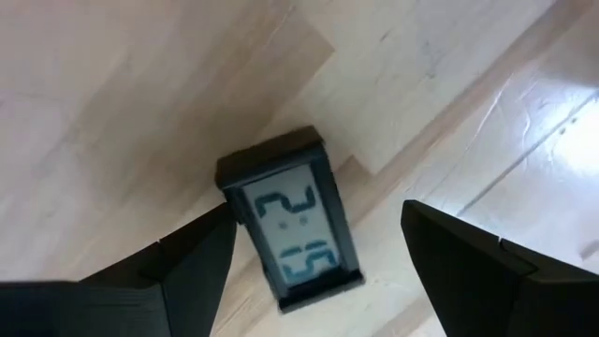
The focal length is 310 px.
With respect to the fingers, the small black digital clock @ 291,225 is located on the left.
